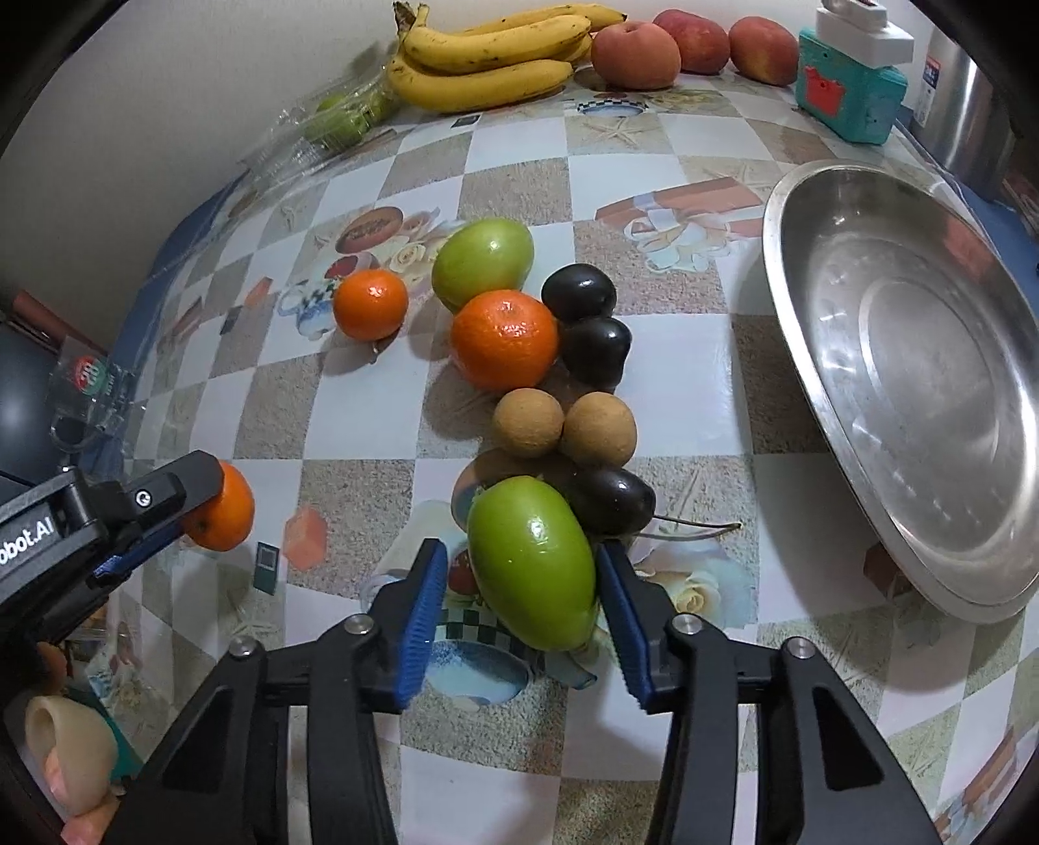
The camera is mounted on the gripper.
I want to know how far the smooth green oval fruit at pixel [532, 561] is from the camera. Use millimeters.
105mm

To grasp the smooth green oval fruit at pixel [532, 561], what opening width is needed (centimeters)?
3.4cm

